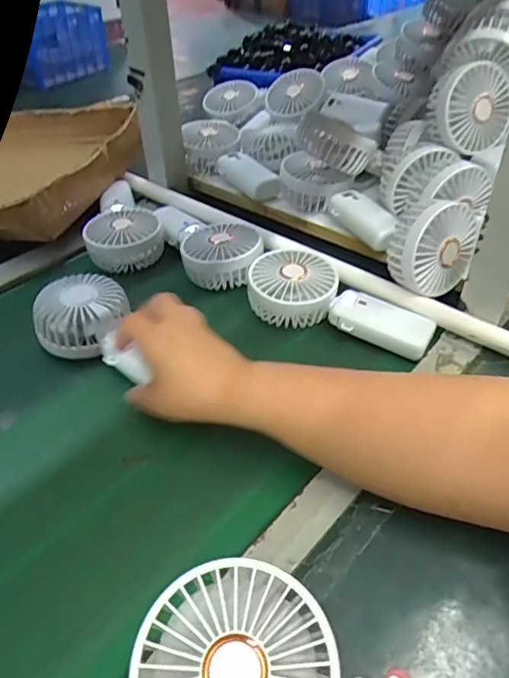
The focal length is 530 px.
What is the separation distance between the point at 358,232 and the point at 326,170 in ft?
0.266

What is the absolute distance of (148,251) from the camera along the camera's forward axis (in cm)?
58.1

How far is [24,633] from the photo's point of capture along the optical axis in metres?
0.318

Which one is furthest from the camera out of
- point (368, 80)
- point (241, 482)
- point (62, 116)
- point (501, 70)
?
point (62, 116)

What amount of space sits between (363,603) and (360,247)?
372 millimetres

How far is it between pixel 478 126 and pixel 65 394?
473 millimetres

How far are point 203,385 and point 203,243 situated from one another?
22.3 cm

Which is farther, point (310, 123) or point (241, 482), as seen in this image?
point (310, 123)

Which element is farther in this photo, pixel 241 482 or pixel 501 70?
pixel 501 70

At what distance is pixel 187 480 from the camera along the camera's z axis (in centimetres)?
39.2

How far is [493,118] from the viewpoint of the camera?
1.764 feet

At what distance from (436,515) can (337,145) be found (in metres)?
0.387

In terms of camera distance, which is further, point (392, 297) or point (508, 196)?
point (392, 297)

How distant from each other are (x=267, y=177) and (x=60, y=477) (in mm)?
431

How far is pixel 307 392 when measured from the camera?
1.167 feet

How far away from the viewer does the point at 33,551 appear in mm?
349

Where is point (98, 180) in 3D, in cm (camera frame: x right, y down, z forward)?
(-19.5, -19.8, 66.1)

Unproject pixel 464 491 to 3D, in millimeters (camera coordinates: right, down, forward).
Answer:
(126, 91, 315)

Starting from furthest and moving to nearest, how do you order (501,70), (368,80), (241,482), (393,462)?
(368,80) → (501,70) → (241,482) → (393,462)

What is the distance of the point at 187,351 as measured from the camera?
0.393 meters

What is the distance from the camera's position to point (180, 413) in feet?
1.258

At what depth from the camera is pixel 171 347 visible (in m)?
0.398

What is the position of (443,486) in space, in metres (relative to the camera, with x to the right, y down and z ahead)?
(0.115, 0.089, 0.319)
